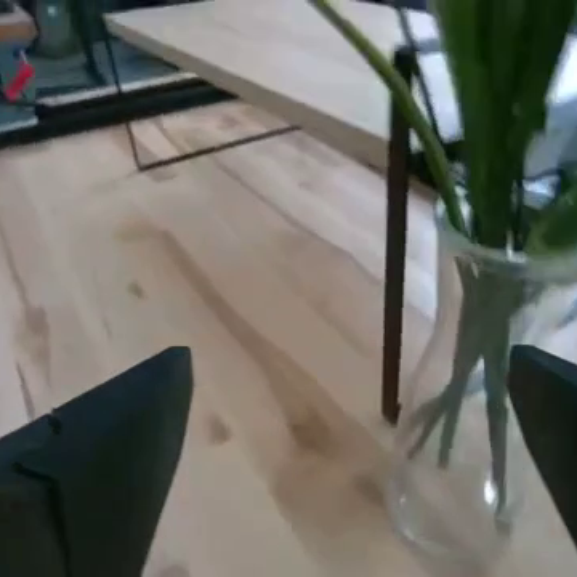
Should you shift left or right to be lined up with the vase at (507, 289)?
right
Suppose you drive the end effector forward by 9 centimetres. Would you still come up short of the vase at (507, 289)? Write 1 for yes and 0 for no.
0
